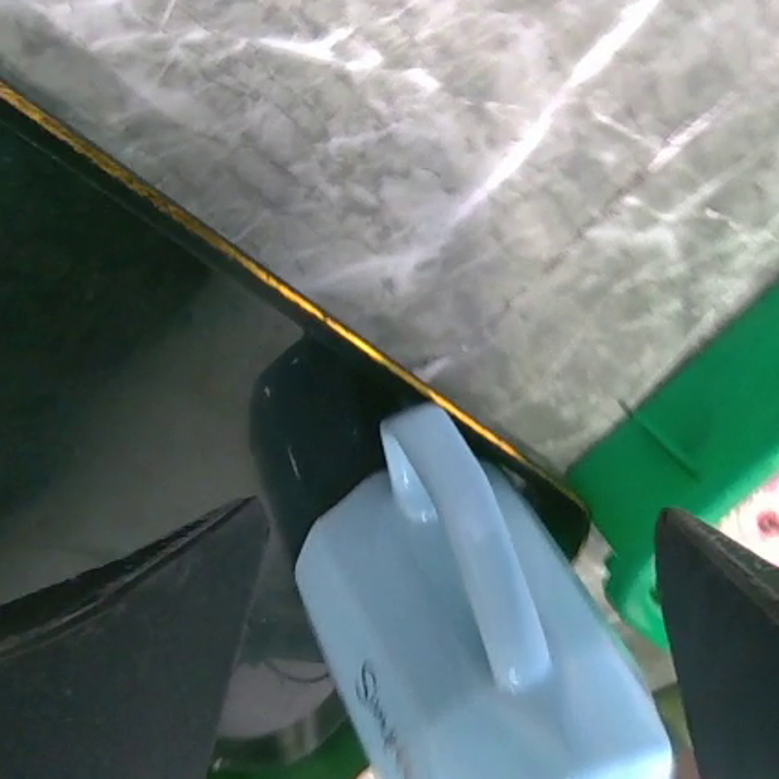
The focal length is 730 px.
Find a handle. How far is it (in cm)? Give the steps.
Location: (440, 482)
Endpoints: (399, 414), (544, 674)
Size in pixels = sqrt((544 - 399)^2 + (674 - 414)^2) = 298 px
Actual size ≈ 7.4 cm
Depth = focal length * actual size / size in pixels = 730 * 7.4 / 298 = 18.1 cm
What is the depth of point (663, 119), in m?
0.206
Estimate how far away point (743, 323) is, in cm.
26.6
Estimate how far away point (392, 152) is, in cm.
17.6
